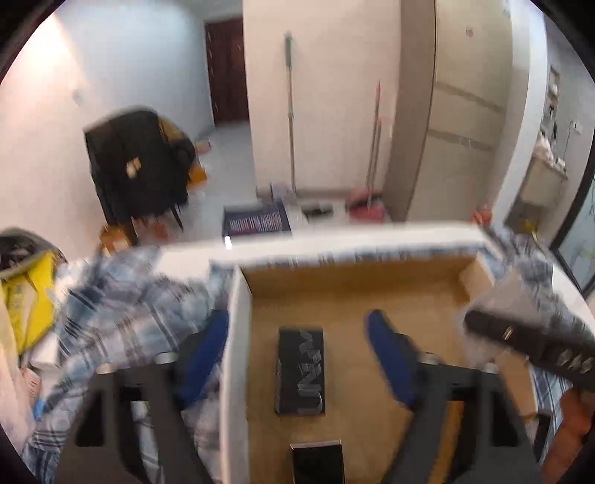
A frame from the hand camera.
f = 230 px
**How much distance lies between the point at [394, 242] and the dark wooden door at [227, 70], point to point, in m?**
The distance is about 4.178 meters.

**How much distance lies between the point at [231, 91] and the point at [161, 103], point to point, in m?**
The distance is about 1.663 meters.

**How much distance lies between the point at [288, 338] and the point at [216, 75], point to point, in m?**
The distance is about 4.333 meters.

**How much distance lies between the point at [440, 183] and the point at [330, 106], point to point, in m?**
The distance is about 0.794 meters.

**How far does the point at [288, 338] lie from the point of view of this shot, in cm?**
16.2 centimeters.

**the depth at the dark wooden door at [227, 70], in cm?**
The dark wooden door at [227, 70] sits about 283.4 centimeters away.

